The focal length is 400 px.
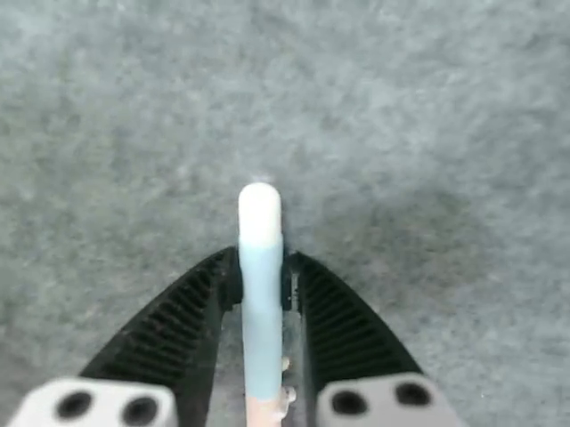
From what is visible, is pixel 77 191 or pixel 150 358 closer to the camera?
pixel 150 358

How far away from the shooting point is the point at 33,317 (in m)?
0.126

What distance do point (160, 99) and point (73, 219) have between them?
4.3 centimetres

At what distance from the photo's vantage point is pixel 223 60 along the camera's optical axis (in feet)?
0.297

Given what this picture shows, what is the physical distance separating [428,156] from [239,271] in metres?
0.057

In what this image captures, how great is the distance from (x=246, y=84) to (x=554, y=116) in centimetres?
7.0

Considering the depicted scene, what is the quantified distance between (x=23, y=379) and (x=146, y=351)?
8.4cm

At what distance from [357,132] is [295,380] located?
0.088 meters

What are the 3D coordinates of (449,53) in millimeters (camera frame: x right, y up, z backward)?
(36, 33, -88)

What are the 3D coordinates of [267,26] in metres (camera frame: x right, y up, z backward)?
(-0.003, 0.039, -0.087)

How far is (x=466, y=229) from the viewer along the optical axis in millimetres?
104

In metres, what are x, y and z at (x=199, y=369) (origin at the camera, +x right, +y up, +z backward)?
(-0.018, -0.036, -0.090)

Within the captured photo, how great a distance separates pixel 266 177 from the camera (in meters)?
0.102

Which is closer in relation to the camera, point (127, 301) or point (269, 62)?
point (269, 62)

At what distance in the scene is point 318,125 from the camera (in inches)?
3.76

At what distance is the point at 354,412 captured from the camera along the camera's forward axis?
0.076 m

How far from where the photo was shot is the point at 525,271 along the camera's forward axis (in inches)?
4.27

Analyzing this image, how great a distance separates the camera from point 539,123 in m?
0.093

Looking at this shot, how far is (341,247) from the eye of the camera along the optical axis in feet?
0.356

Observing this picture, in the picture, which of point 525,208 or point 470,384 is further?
point 470,384
